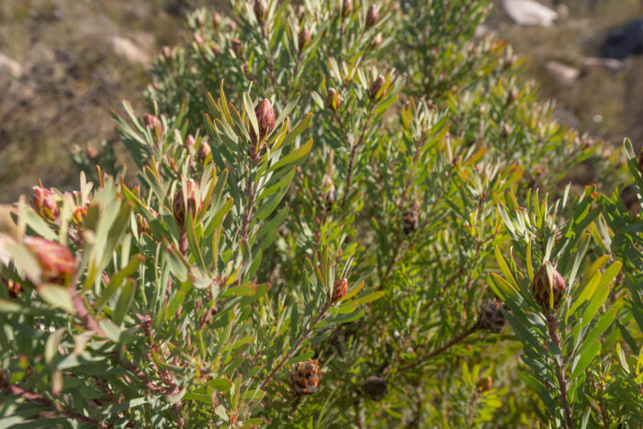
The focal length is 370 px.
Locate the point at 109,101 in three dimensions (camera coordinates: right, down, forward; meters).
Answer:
(-3.07, -1.64, 5.33)

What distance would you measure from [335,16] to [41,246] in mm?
1138

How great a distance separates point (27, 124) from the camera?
5.12 m

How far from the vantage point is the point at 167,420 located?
0.59 meters

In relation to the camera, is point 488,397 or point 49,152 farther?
point 49,152

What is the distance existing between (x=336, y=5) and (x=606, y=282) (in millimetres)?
1085

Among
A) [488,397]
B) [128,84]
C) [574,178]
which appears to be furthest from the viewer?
[128,84]

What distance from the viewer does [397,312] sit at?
1.05 metres

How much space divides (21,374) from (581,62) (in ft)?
41.9

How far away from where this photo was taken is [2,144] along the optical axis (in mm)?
4816

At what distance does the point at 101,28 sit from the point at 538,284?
10.8 metres

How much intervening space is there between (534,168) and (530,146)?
0.30 ft

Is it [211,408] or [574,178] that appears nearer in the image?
[211,408]

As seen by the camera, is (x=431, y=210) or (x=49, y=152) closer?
(x=431, y=210)

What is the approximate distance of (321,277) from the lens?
1.76 ft

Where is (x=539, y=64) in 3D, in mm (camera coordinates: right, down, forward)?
(5449, -3740, 9172)

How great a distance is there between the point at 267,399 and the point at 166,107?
3.77ft

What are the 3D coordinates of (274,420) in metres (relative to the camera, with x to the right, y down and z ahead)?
(-0.11, 0.46, 0.82)

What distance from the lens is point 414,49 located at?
1.67m

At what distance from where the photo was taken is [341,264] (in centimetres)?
91

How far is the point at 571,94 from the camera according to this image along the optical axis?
8.23m

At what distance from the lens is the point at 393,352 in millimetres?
1077

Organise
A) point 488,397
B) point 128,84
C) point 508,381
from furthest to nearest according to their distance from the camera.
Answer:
point 128,84, point 508,381, point 488,397
